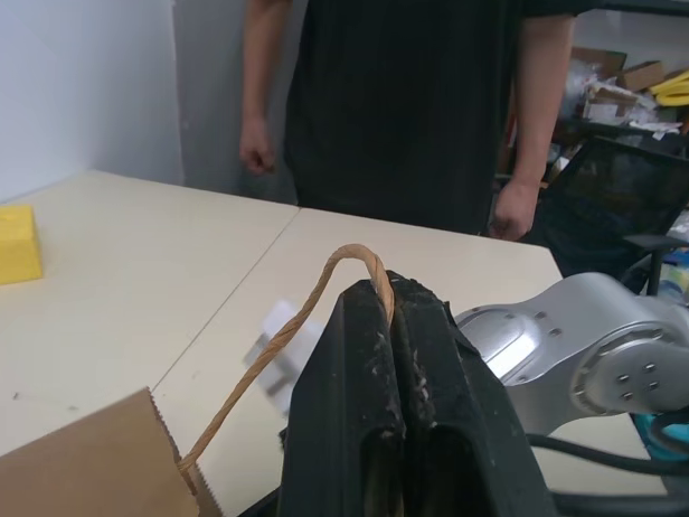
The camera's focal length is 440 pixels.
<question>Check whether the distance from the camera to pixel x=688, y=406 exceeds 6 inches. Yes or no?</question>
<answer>yes</answer>
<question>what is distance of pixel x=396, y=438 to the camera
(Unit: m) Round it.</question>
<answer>about 0.06 metres</answer>
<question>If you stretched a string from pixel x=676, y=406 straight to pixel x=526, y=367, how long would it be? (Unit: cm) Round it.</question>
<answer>about 8 centimetres</answer>
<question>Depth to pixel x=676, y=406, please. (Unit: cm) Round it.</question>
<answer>about 21 centimetres</answer>
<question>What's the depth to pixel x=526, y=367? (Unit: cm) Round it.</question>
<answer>about 20 centimetres</answer>
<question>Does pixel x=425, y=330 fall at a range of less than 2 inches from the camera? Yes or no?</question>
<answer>no</answer>
